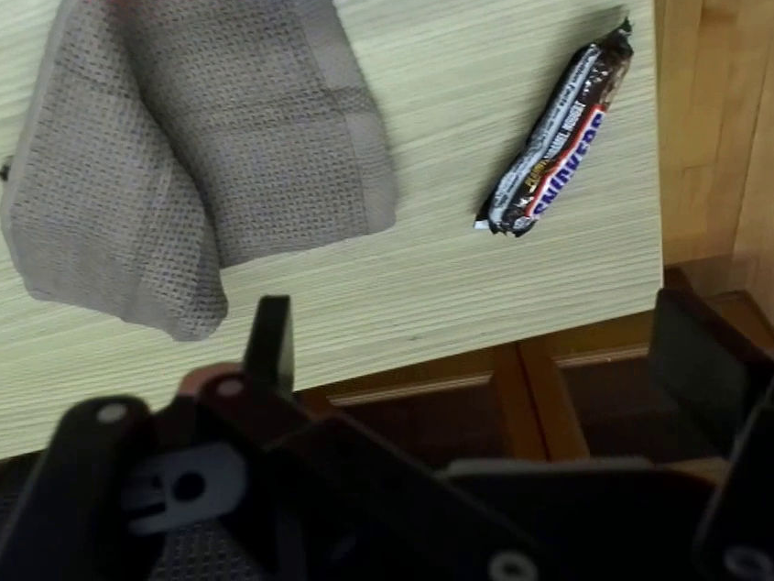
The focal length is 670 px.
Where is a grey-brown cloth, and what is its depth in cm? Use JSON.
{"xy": [200, 162], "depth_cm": 37.5}
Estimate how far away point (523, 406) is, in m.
1.145
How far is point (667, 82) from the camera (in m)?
1.073
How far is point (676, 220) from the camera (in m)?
1.243
